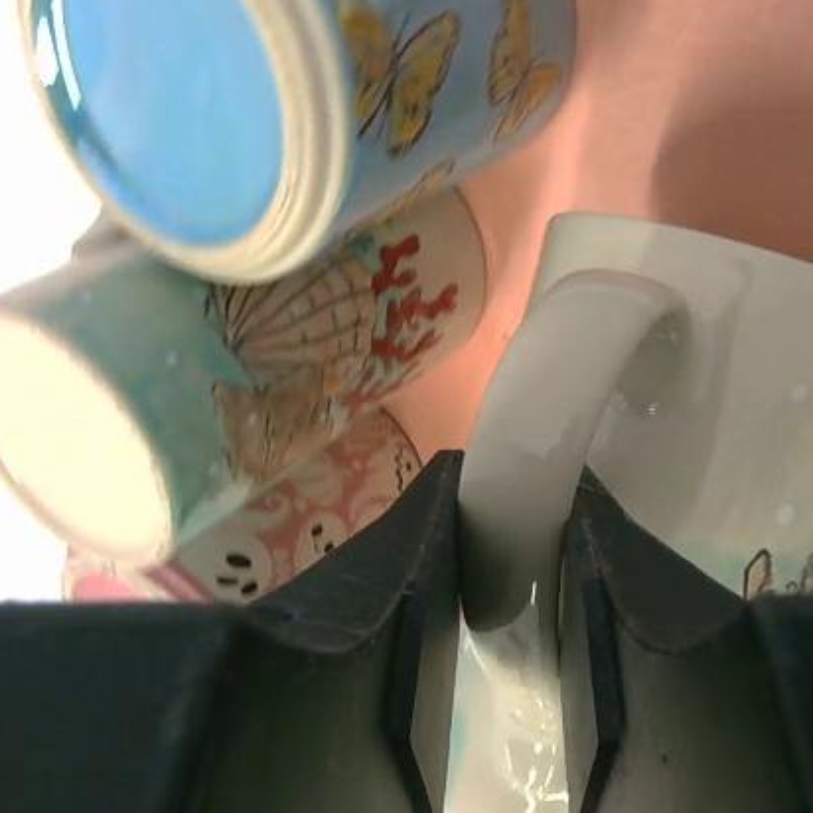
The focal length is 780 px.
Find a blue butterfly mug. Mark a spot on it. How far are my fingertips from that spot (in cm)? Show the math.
Where the fingertips would meet: at (509, 466), depth ≈ 14.9 cm
Blue butterfly mug: at (263, 73), depth ≈ 13.7 cm
Forward = object depth − fingertip depth = 13.7 − 14.9 = -1.2 cm
Right of the fingertips ≈ -4.3 cm
Down from the fingertips ≈ -7.1 cm
Distance = √(forward² + right² + down²) = √((-1.2)² + (-4.3)² + (-7.1)²) = 8.4 cm
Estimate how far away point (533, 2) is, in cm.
19.6
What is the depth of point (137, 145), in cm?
15.9
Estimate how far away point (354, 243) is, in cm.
22.3
